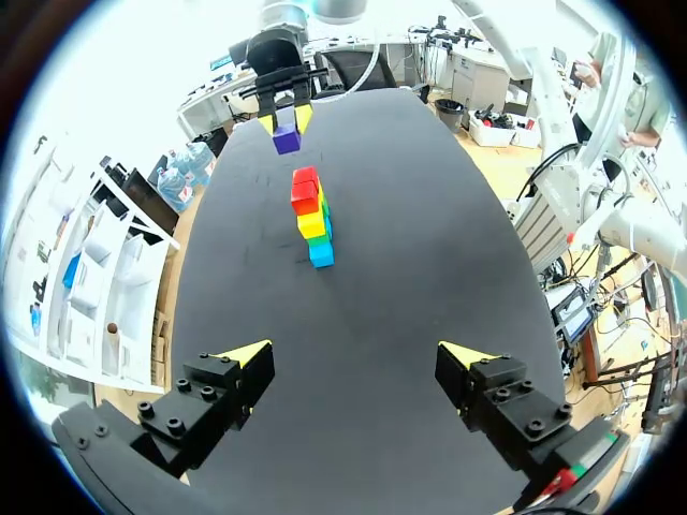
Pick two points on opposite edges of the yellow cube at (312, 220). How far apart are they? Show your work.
True size ≈ 3.3 cm
Edges: (298, 223), (323, 219)
Apparent size = √((323 − 298)² + (223 − 219)²) = 25 px
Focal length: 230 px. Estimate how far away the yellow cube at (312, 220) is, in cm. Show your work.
Distance = focal length × true size / apparent size = 230 × 3.3 / 25 = 30.4 cm
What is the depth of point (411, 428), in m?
0.227
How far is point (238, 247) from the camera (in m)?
0.395
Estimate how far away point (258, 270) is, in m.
0.364
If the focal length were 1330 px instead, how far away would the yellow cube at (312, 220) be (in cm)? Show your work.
Distance = focal length × true size / apparent size = 1330 × 3.3 / 25 = 175.6 cm
